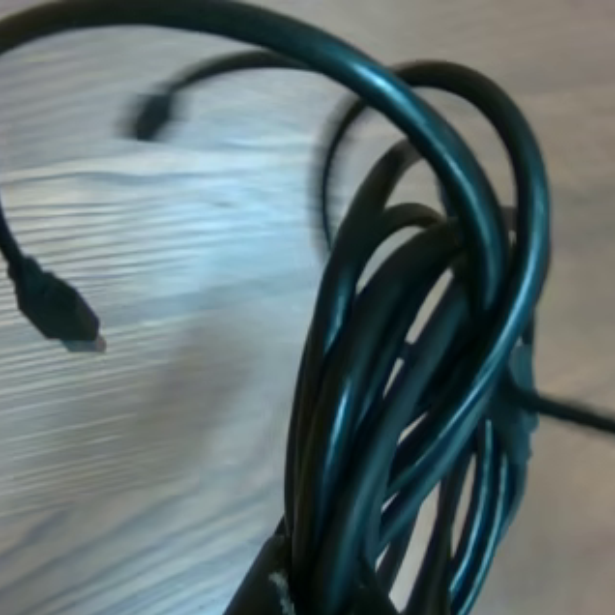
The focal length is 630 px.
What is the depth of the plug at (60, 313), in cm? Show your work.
True size ≈ 5.6 cm
Edge pixels: (12, 265), (97, 350)
Size in pixels = √((97 − 12)² + (350 − 265)²) = 120 px
Distance from the camera = focal length × true size / size in pixels = 630 × 5.6 / 120 = 29.4 cm
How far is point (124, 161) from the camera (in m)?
0.310
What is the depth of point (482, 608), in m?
0.360
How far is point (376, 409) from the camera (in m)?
0.087
